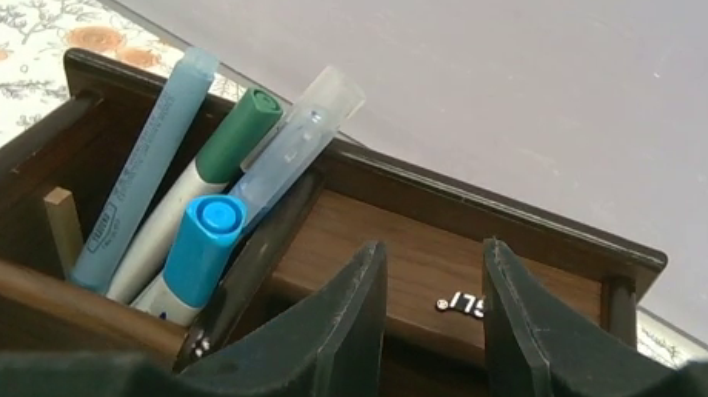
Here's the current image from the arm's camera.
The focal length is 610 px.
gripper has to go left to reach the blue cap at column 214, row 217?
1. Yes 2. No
1
